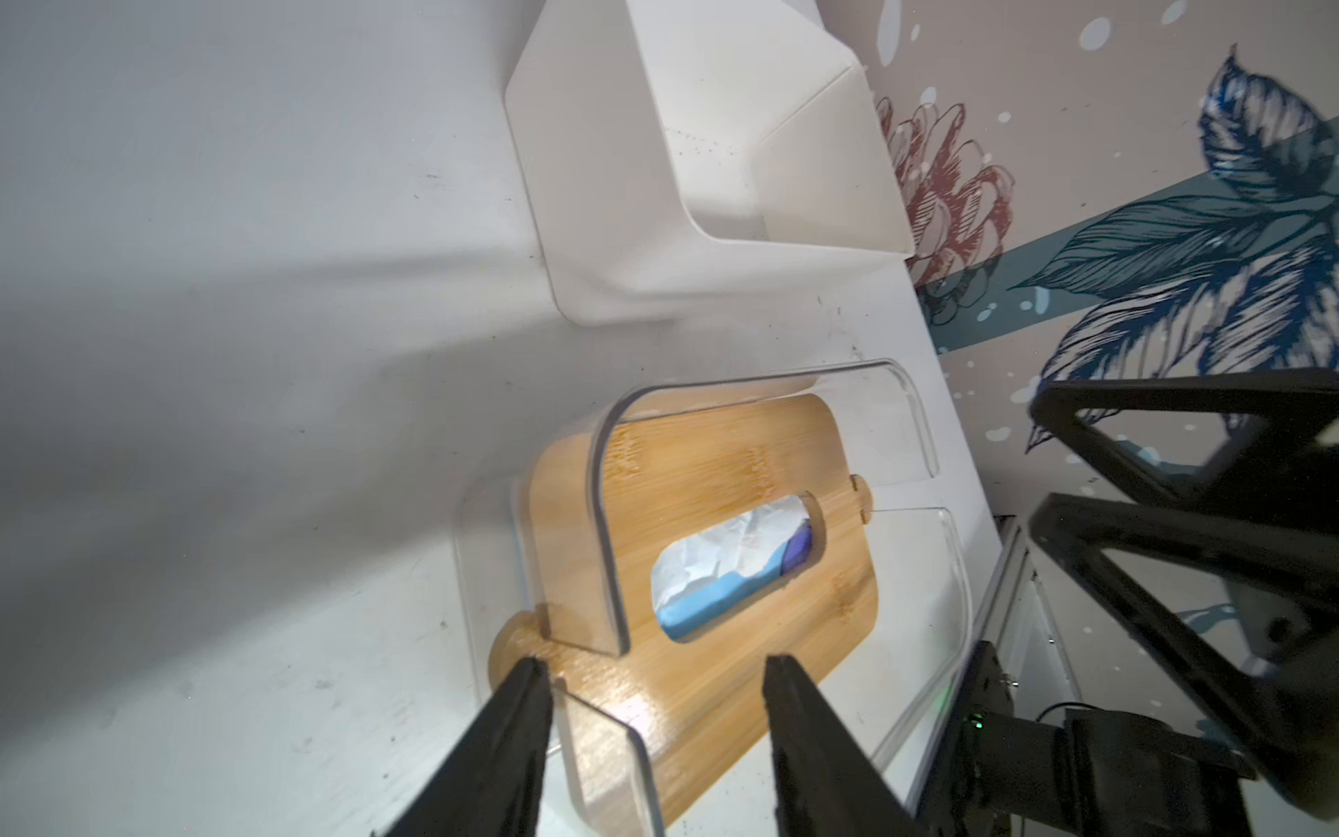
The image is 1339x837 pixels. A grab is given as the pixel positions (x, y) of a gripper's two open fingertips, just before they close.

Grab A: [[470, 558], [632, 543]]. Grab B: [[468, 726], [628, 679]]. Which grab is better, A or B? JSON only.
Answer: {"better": "A", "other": "blocked"}

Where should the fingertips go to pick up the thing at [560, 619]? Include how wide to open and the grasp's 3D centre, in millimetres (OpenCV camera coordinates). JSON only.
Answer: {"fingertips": [[469, 550], [628, 557]], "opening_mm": 45, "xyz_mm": [-27, 35, 122]}

